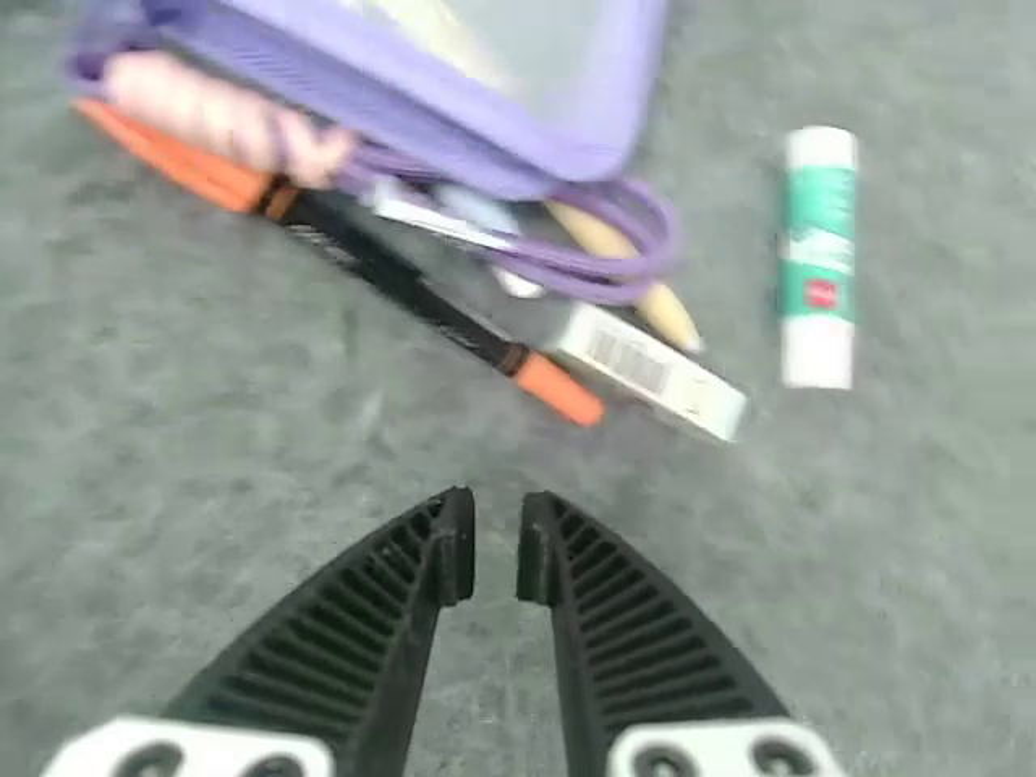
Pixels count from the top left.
Depth comparison between the rigid glue stick and the orange-and-black pen: which is farther?
=> rigid glue stick
I need the width of the rigid glue stick. Report lengths in mm.
=> 21
How long is the rigid glue stick physically? Report lengths in mm.
=> 82
